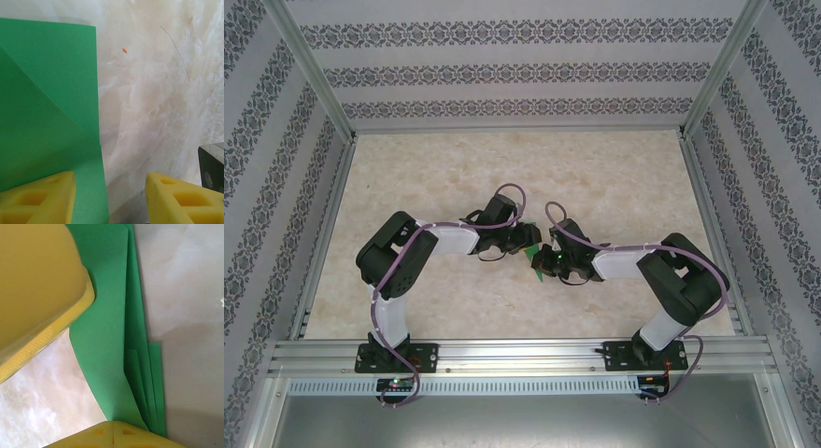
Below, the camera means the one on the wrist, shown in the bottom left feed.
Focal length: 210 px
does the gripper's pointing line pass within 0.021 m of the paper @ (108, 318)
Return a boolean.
False
